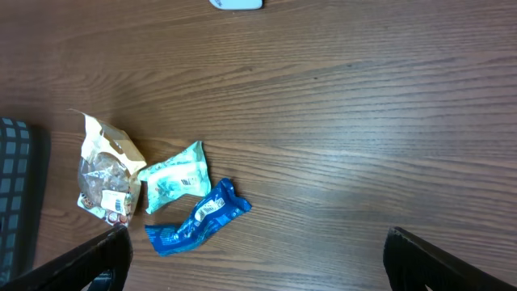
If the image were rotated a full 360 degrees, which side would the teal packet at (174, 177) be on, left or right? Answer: Left.
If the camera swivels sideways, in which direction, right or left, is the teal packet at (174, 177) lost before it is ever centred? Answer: Right.
